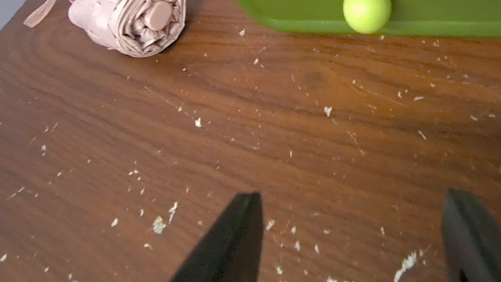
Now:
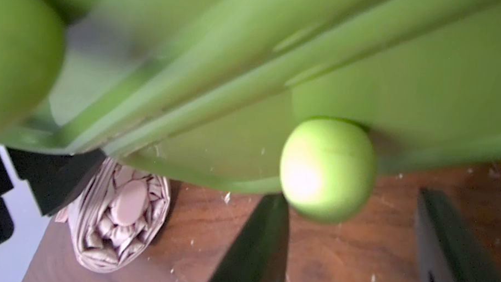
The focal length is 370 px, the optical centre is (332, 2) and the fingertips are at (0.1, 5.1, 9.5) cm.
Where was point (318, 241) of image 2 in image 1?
[319, 62]
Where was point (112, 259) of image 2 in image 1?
[137, 47]
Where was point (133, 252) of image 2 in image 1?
[152, 50]
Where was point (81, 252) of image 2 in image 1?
[118, 33]
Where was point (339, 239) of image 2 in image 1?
[333, 63]
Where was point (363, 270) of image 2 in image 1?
[349, 78]
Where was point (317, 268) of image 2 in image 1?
[316, 75]
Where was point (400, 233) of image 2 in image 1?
[376, 64]
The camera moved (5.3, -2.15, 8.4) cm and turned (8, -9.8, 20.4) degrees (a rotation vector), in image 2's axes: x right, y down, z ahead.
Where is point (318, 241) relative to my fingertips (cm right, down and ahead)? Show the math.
In image 1: (319, 62)
Lens distortion: small
With the camera's turn undone = (319, 62) rotated by (-8, 9.8, -20.4) degrees = (414, 106)
Shift in y = 106 - 241 = -135 px
Pixels from centre = 106 - 2 = 104 px
Depth = (focal length × move down - pixels from centre × move ahead) / shift = (370 × (-2.15) - 104 × 8.4) / (-135) = (-795.5 - 873.6) / (-135) = -1669.1 / (-135) = 12.4 cm
Right of the camera ≈ -0.5 cm
Down from the camera ≈ 7.5 cm
Offset = (right, down, depth) - fingertips = (-0.5, 7.5, 12.4) - (0.1, 5.1, 9.5) = (-0.6, 2.4, 2.9) cm
Would closing now pinch that exact spot? no
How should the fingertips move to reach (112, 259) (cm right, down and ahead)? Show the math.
In image 1: (137, 47)
Lens distortion: small
With the camera's turn undone = (137, 47) rotated by (-8, 9.8, -20.4) degrees = (240, 148)
Shift in x = 240 - 112 = 128 px
Pixels from centre = 240 - 332 = -92 px
Depth = (focal length × move right - pixels from centre × move ahead) / shift = (370 × 5.3 - (-92) × 8.4) / 128 = (1961 - (-772.8)) / 128 = 2733.8 / 128 = 21.4 cm
Right of the camera ≈ -12.9 cm
Down from the camera ≈ 13.9 cm
Offset = (right, down, depth) - fingertips = (-12.9, 13.9, 21.4) - (0.1, 5.1, 9.5) = (-13.0, 8.8, 11.9) cm
Would closing now pinch that exact spot? no
